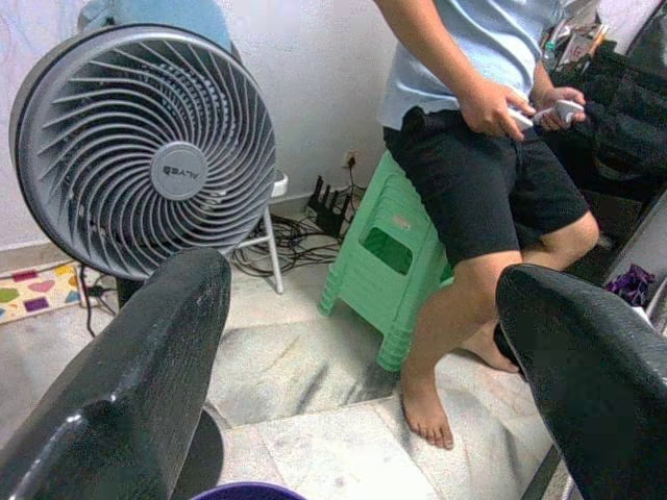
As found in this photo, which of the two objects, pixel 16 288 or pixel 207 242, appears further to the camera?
pixel 16 288

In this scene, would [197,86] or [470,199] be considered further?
[470,199]

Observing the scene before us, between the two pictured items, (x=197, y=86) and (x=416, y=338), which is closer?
(x=197, y=86)

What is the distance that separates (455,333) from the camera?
3.017 ft

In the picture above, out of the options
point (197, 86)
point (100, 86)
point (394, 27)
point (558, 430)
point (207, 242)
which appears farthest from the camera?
point (394, 27)

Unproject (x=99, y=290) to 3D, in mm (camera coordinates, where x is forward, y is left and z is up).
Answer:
(1164, 652, -111)

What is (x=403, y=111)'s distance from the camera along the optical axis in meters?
0.950

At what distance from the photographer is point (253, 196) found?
0.527m

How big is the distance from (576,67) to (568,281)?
4.850 feet

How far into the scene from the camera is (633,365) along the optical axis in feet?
0.201

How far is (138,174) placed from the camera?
0.418 m

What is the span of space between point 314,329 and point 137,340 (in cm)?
120.3

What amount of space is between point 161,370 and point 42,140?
1.258 ft

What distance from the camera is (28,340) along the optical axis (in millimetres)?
989

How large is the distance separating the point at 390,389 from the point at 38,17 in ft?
3.979

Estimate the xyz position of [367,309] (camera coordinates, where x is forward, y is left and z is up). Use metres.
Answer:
(1.194, -0.086, -0.169)

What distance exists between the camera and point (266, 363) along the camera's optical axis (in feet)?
3.609

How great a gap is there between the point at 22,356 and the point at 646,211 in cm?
160.8

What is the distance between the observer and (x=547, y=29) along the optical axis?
3.145ft

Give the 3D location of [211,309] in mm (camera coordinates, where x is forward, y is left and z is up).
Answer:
(84, 25, -12)

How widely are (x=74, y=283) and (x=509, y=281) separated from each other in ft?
4.324

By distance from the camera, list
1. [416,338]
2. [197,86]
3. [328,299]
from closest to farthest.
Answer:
1. [197,86]
2. [416,338]
3. [328,299]

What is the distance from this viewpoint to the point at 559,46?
144.7 cm
